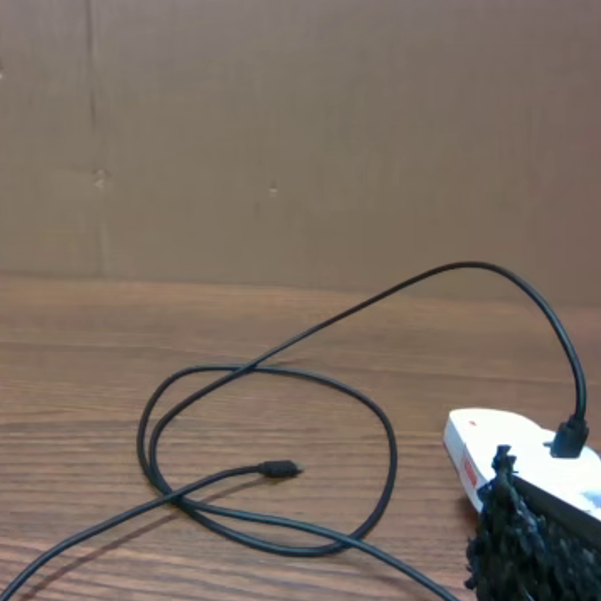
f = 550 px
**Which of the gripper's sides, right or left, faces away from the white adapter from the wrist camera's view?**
left

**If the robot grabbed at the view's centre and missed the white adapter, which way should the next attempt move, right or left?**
right

